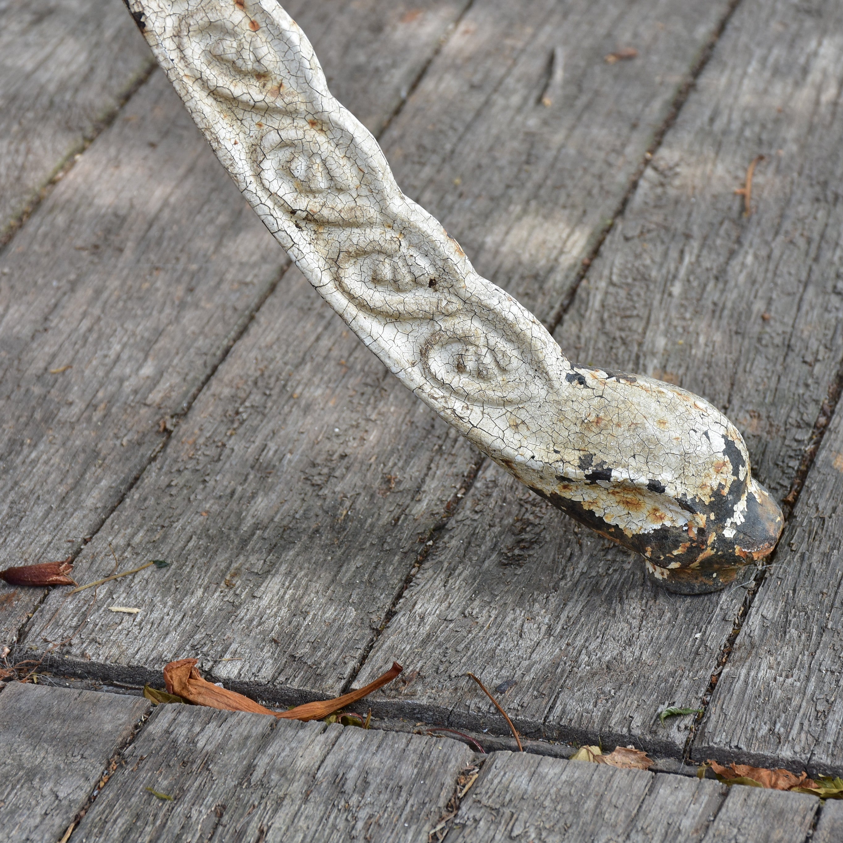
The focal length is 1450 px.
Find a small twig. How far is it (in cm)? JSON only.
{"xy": [118, 575], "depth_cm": 64.2}
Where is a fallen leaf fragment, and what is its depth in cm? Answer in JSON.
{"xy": [233, 702], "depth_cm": 59.5}
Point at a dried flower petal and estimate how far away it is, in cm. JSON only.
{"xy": [39, 574], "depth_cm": 63.7}
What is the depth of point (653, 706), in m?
0.583
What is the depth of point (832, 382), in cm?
68.2
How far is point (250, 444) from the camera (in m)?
0.687
